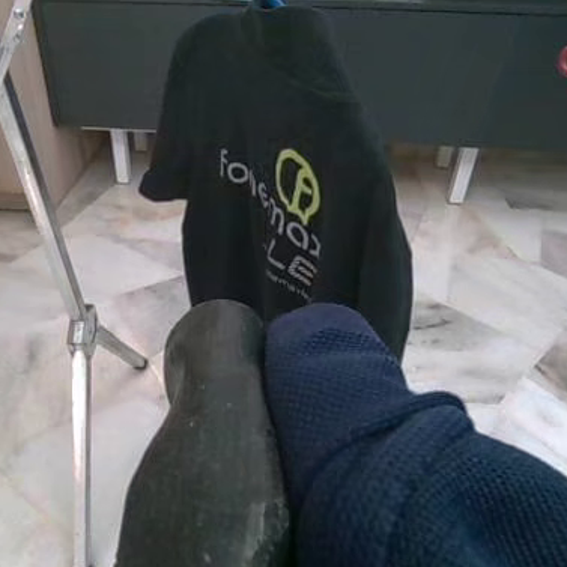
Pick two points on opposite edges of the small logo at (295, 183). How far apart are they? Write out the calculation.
Physical size ≈ 6.3 cm
Edges: (280, 152), (312, 216)
Size in pixels = √((312 - 280)² + (216 - 152)²) = 72 px
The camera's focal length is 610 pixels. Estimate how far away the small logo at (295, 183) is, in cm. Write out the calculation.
Distance from the camera = focal length · physical size / size in pixels = 610 · 6.3 / 72 = 53.4 cm
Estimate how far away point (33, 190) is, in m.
0.641
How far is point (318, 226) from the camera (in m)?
0.516
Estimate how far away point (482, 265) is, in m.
1.448
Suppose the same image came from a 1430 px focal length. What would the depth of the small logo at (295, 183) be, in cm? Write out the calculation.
Distance from the camera = focal length · physical size / size in pixels = 1430 · 6.3 / 72 = 125.1 cm
